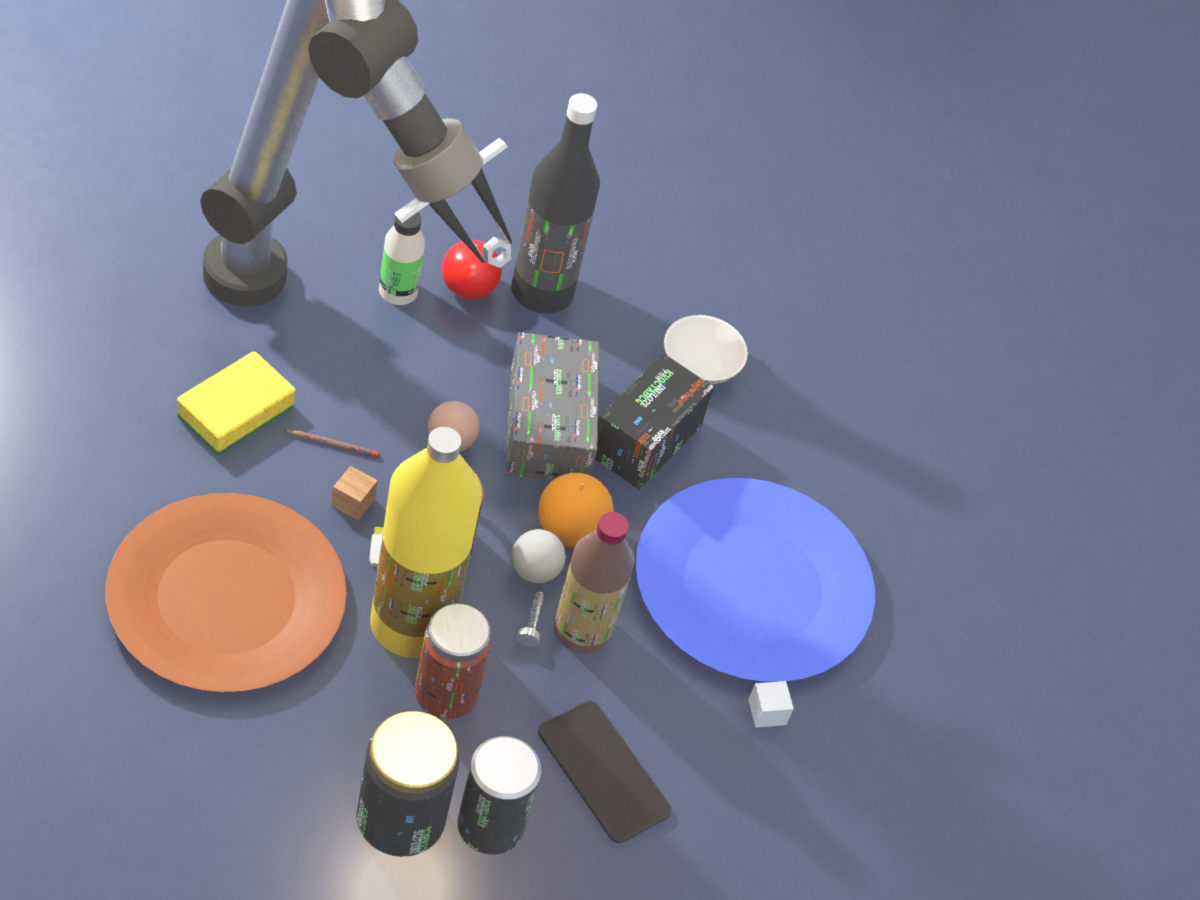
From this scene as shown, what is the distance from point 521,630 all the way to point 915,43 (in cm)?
115.1

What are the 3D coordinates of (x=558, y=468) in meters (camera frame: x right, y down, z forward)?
(-0.046, 0.020, 2.299)

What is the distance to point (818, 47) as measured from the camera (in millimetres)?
2838

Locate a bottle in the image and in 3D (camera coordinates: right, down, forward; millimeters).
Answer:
(595, 586), at (-4, 136, 2089)

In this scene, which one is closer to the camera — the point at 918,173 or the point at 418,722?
the point at 418,722

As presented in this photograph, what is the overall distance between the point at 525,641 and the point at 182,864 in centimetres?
42.1

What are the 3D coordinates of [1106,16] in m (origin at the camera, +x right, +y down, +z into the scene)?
(0.721, -0.617, 2.984)

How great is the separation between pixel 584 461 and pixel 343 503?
266mm

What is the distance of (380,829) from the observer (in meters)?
1.97

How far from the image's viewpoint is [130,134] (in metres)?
2.53

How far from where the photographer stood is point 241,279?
2.37 metres

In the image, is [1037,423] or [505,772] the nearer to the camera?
[505,772]

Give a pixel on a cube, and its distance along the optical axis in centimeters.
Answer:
(354, 492), 222.0 centimeters

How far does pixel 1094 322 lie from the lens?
8.553 ft

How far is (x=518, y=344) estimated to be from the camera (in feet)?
7.69

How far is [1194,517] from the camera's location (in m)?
2.44

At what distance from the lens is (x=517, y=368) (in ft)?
7.62

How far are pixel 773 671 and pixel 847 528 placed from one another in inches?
8.46

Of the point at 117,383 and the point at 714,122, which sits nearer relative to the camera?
the point at 117,383
